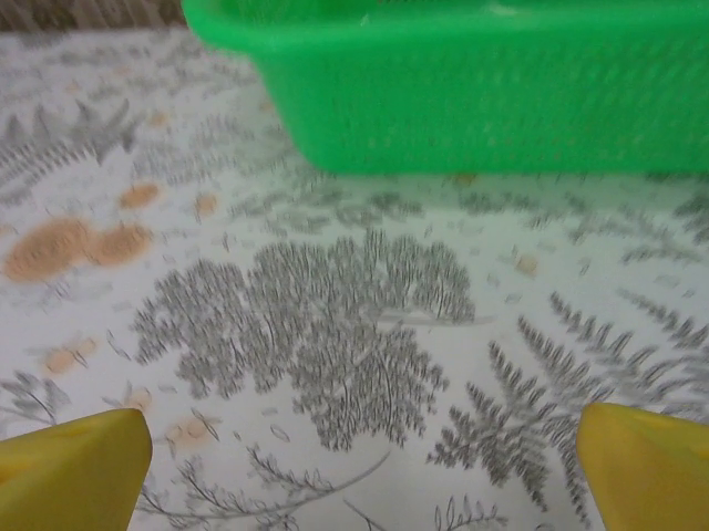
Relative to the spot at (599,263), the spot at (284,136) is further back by 8.3 cm.
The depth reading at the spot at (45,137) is 30.5 cm.
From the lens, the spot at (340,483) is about 15.0 cm away.
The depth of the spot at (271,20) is 23.9 cm.
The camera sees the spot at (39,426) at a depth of 17.2 cm.
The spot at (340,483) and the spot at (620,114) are 18.4 cm apart.
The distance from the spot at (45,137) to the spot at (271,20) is 19.2 cm.
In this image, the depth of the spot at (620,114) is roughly 17.9 cm.
